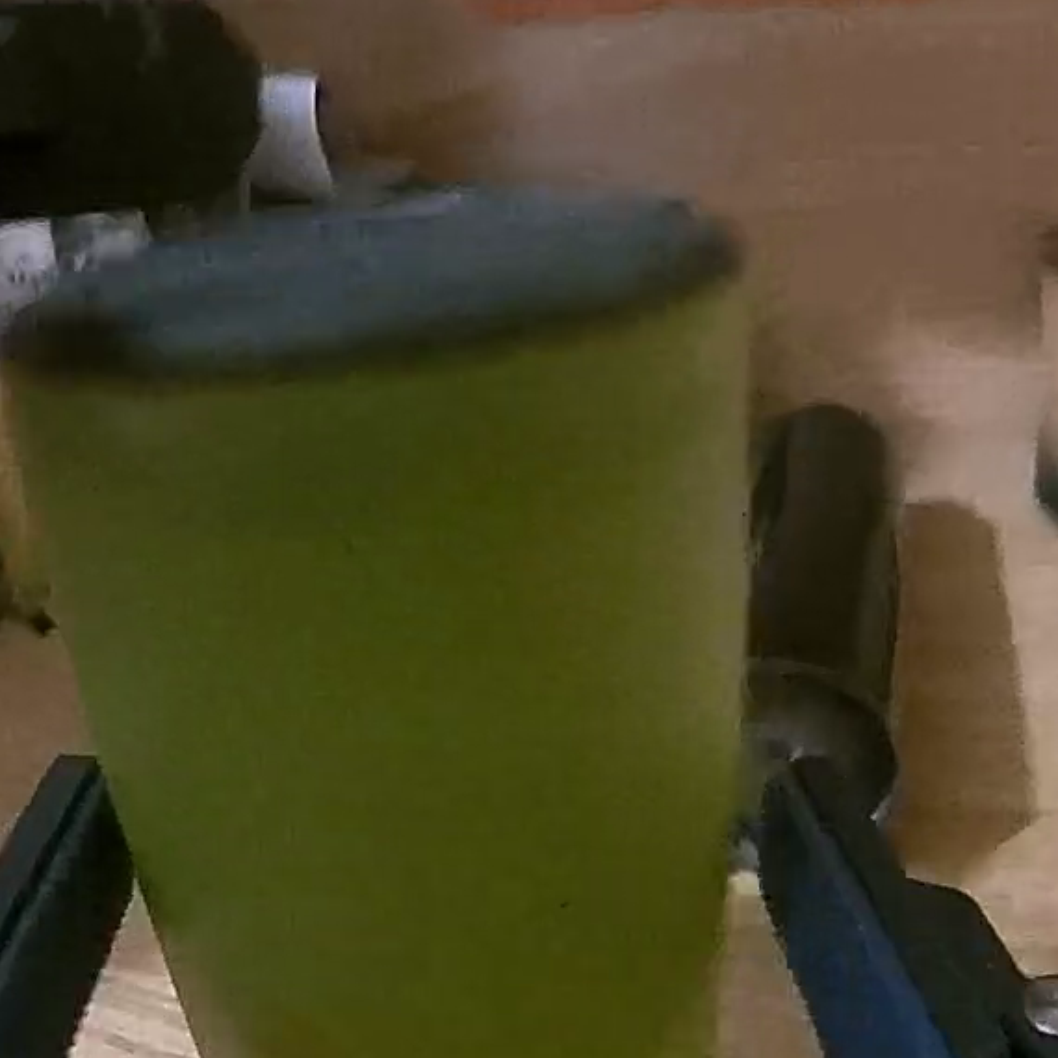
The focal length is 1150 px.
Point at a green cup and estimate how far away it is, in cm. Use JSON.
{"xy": [392, 496], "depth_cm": 7.3}
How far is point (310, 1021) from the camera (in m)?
0.093
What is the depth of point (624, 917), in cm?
9.2
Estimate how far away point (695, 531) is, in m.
0.084
